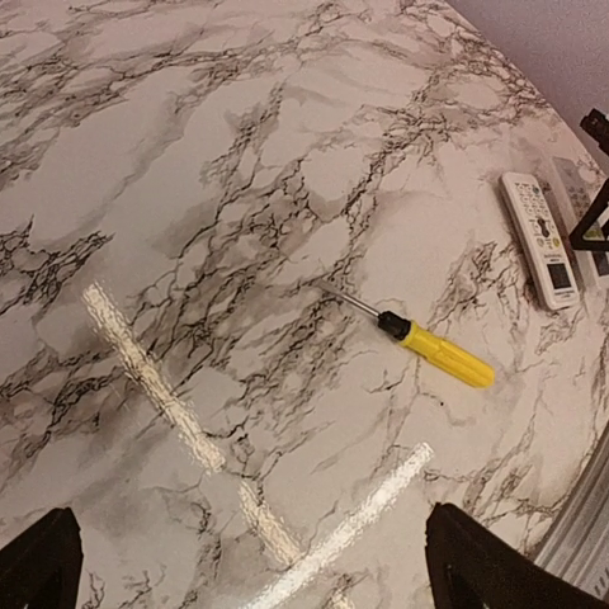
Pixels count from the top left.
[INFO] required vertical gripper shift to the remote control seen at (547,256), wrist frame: Up by 0.006 m
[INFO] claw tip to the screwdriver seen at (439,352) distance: 0.216 m
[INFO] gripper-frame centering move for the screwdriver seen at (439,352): Right by 0.125 m, then down by 0.045 m
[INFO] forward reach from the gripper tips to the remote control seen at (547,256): 0.238 m
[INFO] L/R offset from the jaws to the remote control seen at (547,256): Right by 0.255 m
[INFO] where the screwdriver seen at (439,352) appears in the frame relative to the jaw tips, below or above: Above
